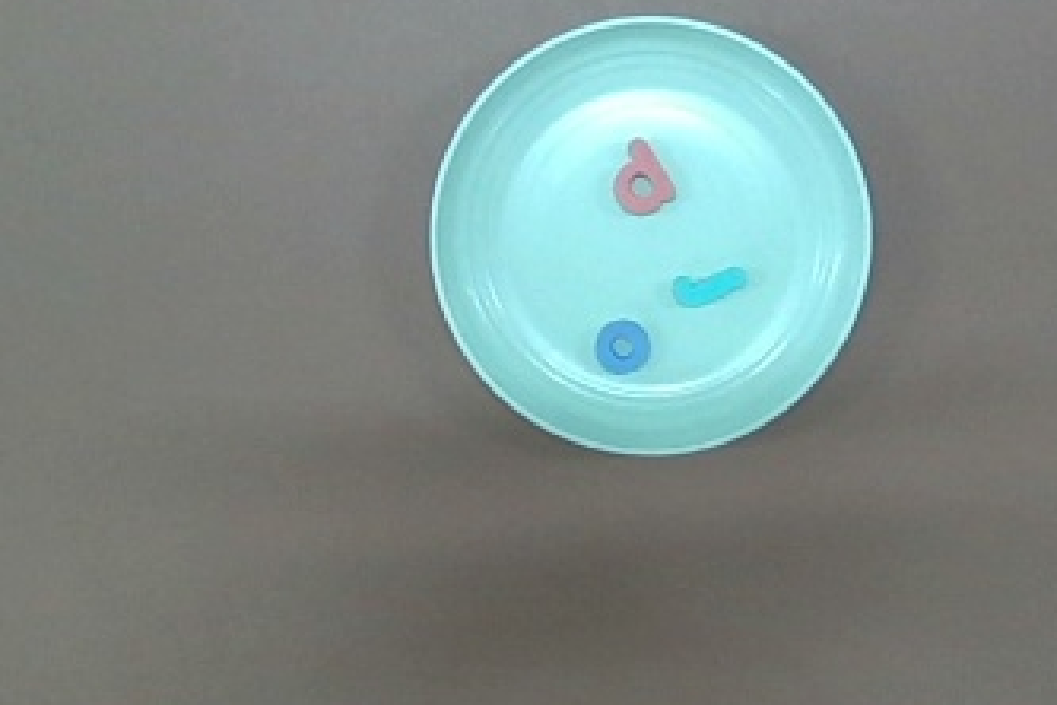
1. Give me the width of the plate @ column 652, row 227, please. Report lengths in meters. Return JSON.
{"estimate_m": 0.196}
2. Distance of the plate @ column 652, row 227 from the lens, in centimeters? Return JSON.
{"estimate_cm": 57.0}
